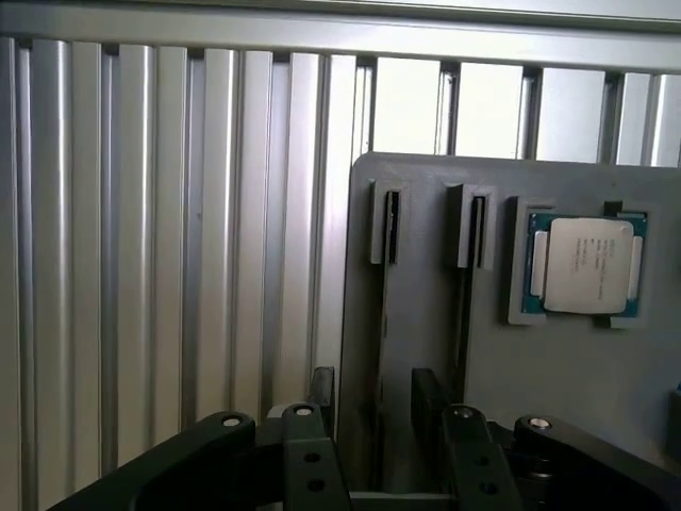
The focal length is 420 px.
How far does the grey holder plate at pixel <552, 374> lie from the point of view of this shot?

20.1 cm

I want to know how far the spot at <454, 421> is from the camera.

10.3 cm

Estimate the camera's range to the spot at <547, 245>.

18.4 cm

